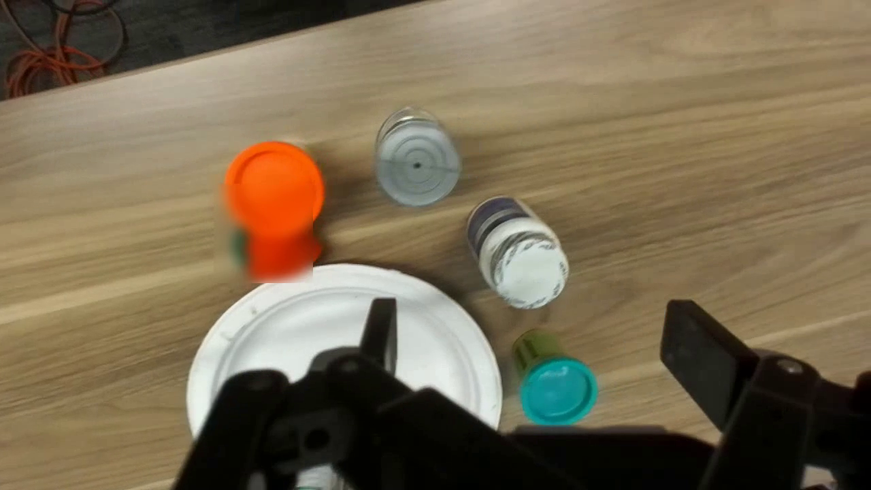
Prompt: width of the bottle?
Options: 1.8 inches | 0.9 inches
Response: 1.8 inches

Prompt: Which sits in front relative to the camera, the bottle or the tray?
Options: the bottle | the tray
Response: the bottle

